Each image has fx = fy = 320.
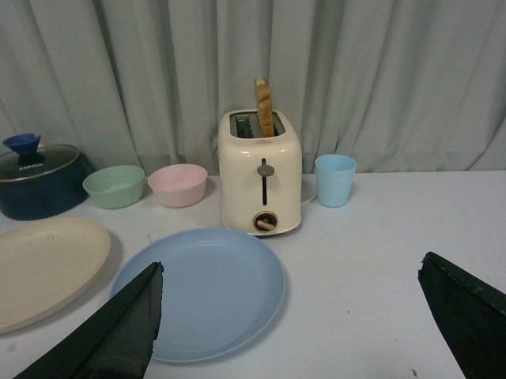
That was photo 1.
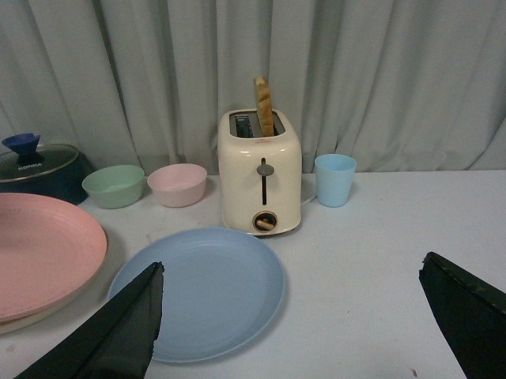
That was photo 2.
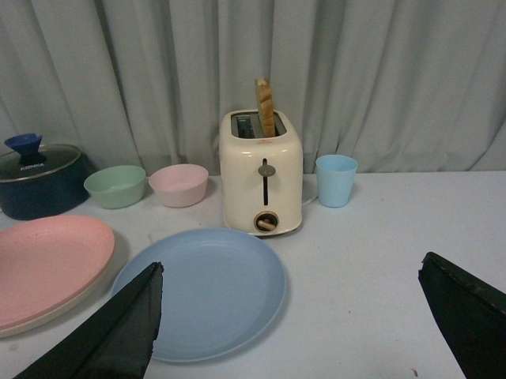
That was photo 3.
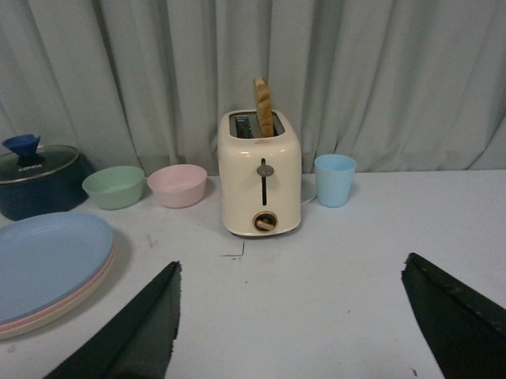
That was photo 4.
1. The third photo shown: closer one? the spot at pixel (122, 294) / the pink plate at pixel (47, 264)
Closer: the spot at pixel (122, 294)
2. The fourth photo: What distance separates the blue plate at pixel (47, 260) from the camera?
The blue plate at pixel (47, 260) sits about 18.9 inches away.
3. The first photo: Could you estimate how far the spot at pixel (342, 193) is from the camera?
Close to 23.2 inches.
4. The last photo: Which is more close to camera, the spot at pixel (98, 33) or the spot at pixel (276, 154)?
The nearer one is the spot at pixel (276, 154).
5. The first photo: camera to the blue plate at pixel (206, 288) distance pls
Somewhere near 17.0 inches.
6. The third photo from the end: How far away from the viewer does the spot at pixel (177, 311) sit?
The spot at pixel (177, 311) sits about 15.6 inches away.
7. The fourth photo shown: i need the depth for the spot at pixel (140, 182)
It's roughly 24.7 inches from the lens.
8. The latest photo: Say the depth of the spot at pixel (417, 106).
Roughly 24.6 inches.
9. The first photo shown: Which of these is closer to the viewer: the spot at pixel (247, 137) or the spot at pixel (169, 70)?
The spot at pixel (247, 137) is in front.
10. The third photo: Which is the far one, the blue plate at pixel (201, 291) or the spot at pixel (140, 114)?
The spot at pixel (140, 114).
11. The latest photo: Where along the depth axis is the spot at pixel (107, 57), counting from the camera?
That's 23.0 inches.
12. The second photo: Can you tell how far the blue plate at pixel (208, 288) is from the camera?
The depth is 16.9 inches.
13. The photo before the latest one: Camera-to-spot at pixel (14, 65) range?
It's roughly 22.9 inches from the lens.
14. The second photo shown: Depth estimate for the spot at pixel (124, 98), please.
I'd estimate 24.4 inches.
